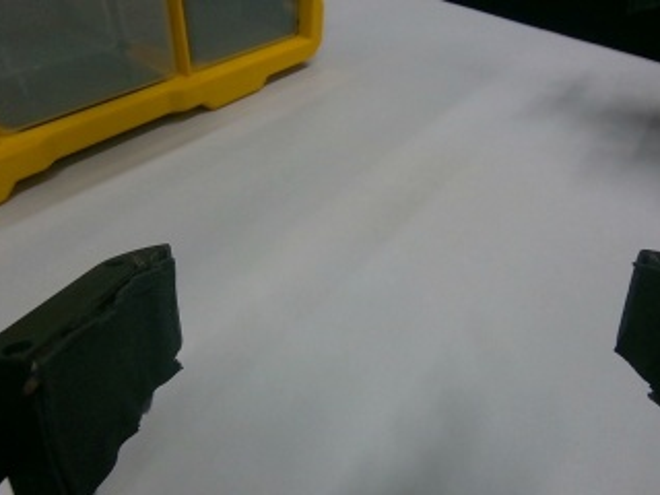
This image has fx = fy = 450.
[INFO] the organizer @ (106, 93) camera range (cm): 27
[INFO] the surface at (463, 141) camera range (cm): 32
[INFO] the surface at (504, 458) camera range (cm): 16
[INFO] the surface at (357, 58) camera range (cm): 42
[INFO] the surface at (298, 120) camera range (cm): 32
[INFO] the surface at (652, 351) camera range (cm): 8
